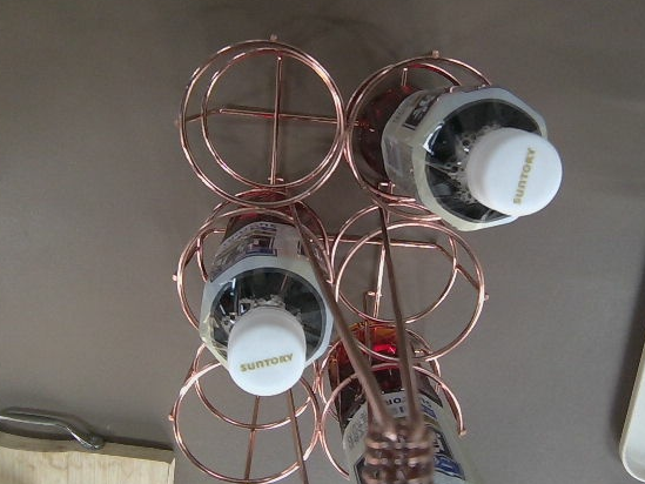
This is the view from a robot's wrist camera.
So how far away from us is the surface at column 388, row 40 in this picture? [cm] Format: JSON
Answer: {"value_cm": 37.8}
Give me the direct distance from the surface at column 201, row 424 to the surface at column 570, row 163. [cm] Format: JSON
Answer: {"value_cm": 36.1}
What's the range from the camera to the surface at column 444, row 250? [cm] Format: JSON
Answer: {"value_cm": 41.7}
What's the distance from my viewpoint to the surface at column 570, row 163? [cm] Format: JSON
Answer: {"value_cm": 39.9}
